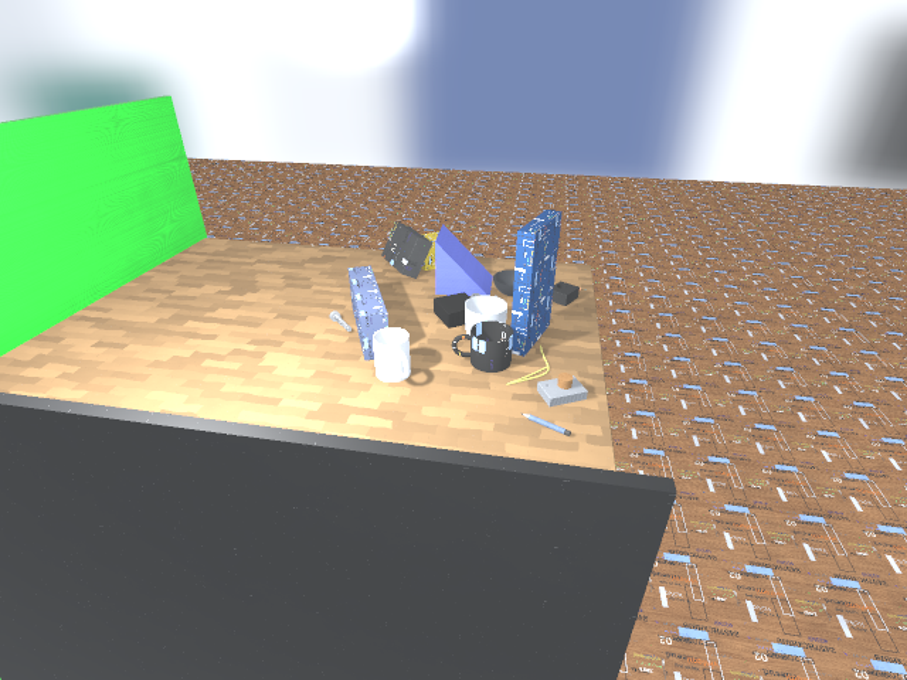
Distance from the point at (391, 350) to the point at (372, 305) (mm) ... 130
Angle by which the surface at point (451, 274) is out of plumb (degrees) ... 0
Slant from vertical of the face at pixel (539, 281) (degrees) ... 0
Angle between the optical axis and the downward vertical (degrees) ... 59
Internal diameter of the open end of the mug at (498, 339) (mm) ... 79
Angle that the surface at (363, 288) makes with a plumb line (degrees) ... 90
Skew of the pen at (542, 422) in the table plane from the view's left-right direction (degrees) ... 35
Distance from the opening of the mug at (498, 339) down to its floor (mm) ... 66
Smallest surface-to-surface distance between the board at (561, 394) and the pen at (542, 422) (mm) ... 45
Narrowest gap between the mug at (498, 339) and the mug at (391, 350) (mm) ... 85
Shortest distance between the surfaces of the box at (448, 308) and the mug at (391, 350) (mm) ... 166
